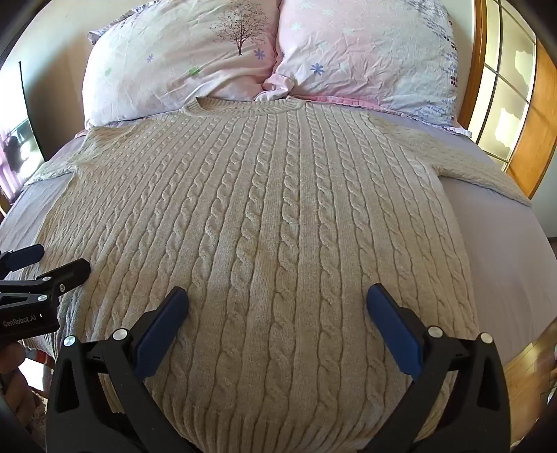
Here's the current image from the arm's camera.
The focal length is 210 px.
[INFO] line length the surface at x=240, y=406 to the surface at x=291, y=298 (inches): 2.6
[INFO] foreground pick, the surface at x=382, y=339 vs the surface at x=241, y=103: surface at x=382, y=339
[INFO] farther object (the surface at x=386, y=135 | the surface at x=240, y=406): surface at x=386, y=135
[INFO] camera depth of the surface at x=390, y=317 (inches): 3.2
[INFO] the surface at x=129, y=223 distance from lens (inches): 5.9
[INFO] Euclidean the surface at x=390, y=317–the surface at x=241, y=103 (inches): 15.7
